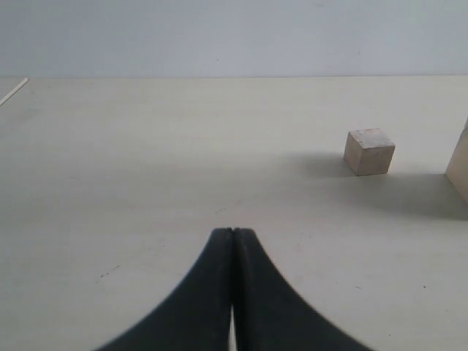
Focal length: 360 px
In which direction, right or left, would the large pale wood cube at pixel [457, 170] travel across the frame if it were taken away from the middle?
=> Right.
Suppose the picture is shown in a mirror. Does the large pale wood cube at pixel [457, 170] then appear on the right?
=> No.
